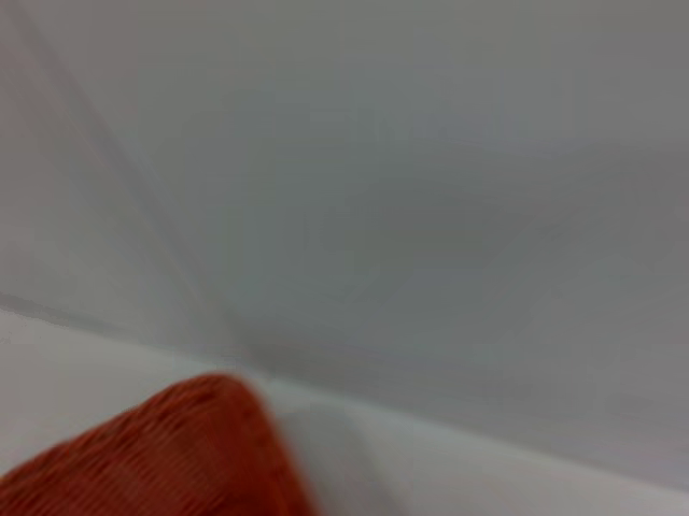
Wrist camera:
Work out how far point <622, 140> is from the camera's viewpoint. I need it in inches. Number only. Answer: 8.2
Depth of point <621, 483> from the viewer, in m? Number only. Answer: 0.378
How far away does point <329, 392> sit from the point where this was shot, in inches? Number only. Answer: 18.9
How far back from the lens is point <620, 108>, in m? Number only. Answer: 0.200
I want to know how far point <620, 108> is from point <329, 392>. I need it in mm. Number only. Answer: 329
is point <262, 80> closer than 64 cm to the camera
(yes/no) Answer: yes
